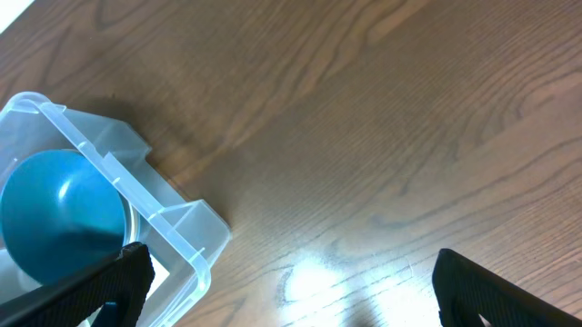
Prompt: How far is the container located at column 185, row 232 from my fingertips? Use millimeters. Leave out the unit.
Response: 252

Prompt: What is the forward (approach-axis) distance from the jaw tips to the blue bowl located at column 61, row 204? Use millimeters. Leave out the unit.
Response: 270

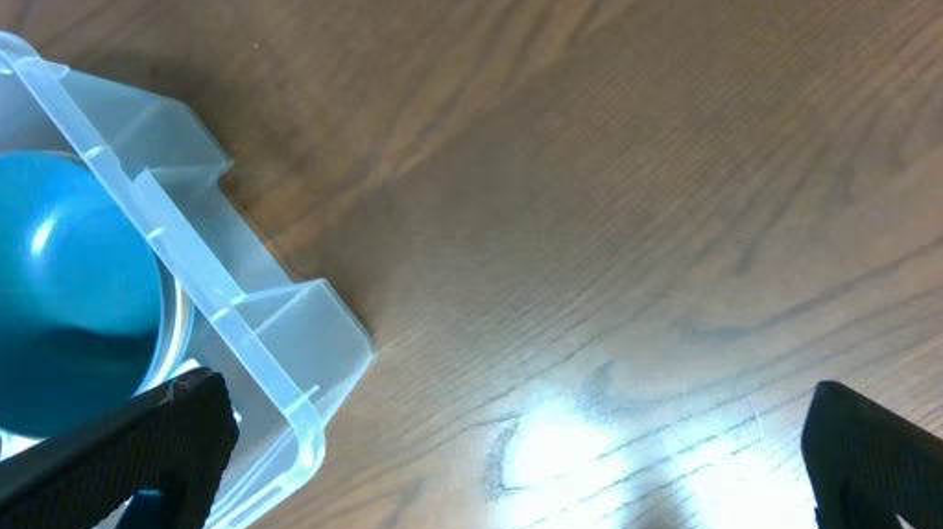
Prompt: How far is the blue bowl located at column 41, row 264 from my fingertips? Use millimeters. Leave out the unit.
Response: 439

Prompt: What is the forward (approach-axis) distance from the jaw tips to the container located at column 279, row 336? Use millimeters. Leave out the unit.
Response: 182

